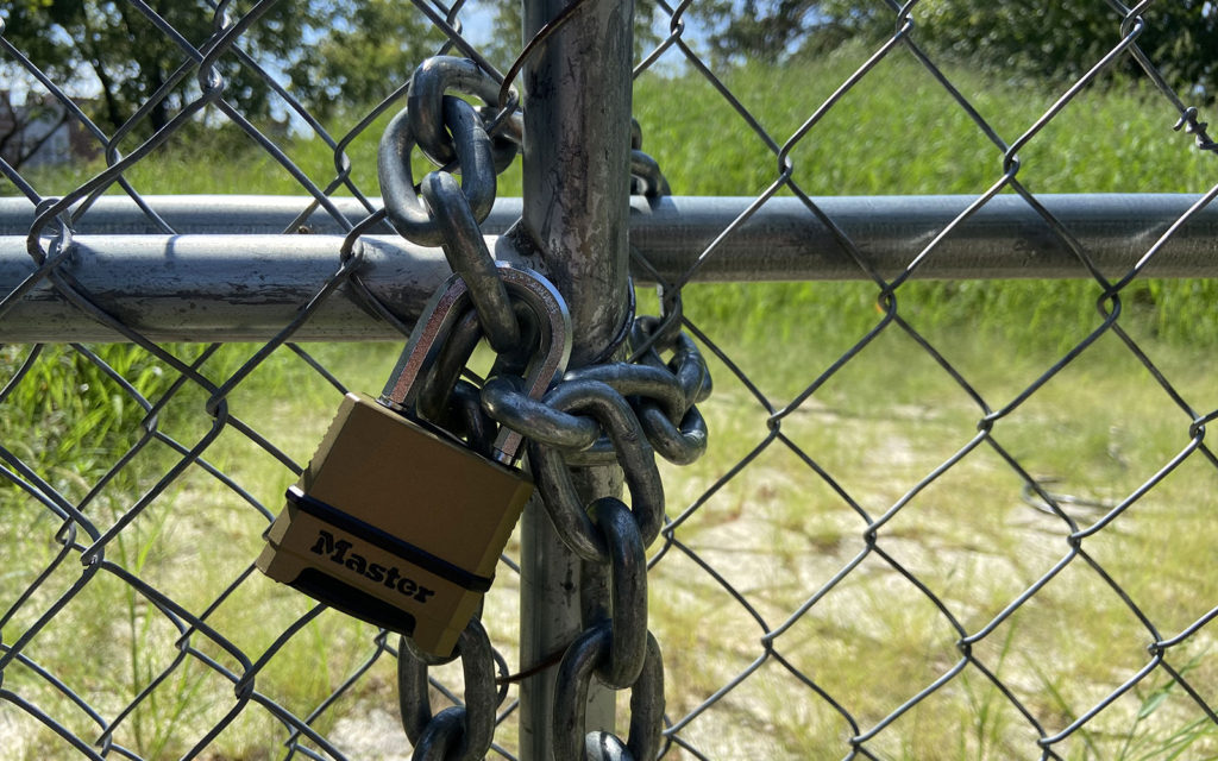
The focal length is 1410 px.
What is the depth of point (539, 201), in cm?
36.2
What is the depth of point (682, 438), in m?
0.341
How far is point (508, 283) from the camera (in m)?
0.328
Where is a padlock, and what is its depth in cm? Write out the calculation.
Position in the image: (414, 490)
Edges: (345, 610), (531, 274)
Apparent span = √((531 − 345)² + (610 − 274)²) = 384 px
Physical span ≈ 8.8 cm
Distance from the camera = focal length × physical span / apparent span = 1410 × 8.8 / 384 = 32.3 cm
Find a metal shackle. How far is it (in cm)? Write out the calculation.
Position in the image: (449, 318)
Edges: (381, 396), (567, 313)
Apparent span = √((567 − 381)² + (396 − 313)²) = 204 px
Physical span ≈ 4.8 cm
Distance from the camera = focal length × physical span / apparent span = 1410 × 4.8 / 204 = 33.2 cm
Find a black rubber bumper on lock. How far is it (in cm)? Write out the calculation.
Position in the image: (389, 542)
Edges: (289, 494), (489, 589)
Apparent span = √((489 − 289)² + (589 − 494)²) = 221 px
Physical span ≈ 5.0 cm
Distance from the camera = focal length × physical span / apparent span = 1410 × 5.0 / 221 = 31.9 cm
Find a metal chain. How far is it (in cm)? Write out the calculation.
Position in the image: (548, 426)
Edges: (470, 61), (607, 758)
Apparent span = √((607 − 470)² + (758 − 61)²) = 710 px
Physical span ≈ 16.7 cm
Distance from the camera = focal length × physical span / apparent span = 1410 × 16.7 / 710 = 33.2 cm
